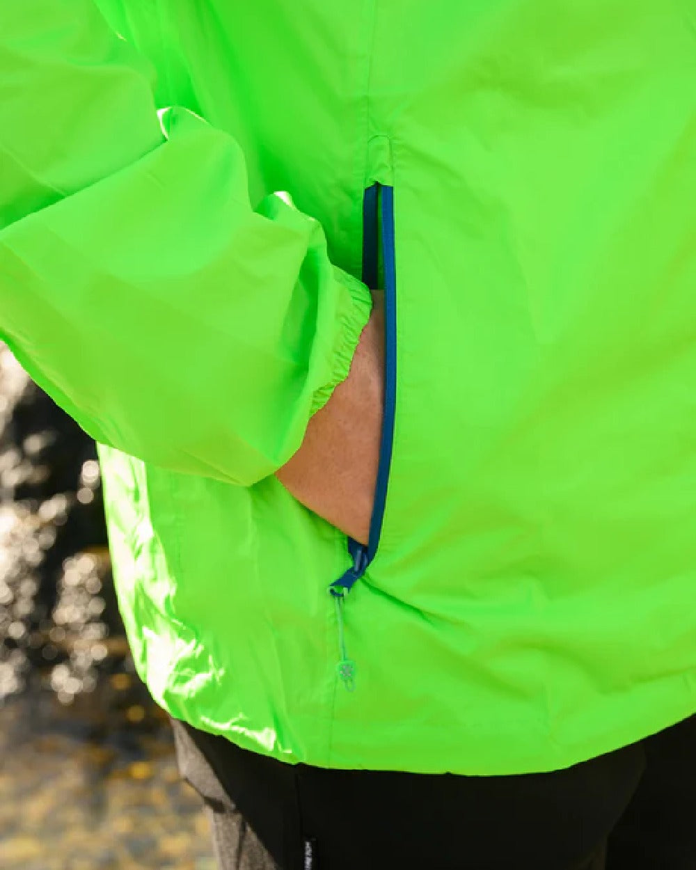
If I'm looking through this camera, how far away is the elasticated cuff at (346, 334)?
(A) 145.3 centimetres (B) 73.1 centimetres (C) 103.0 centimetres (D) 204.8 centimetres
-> B
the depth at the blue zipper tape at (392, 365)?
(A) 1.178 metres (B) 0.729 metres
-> B
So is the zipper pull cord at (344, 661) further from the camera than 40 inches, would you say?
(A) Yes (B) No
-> B
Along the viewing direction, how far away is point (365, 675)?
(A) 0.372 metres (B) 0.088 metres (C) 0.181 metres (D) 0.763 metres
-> D
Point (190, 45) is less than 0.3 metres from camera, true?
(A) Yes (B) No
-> B
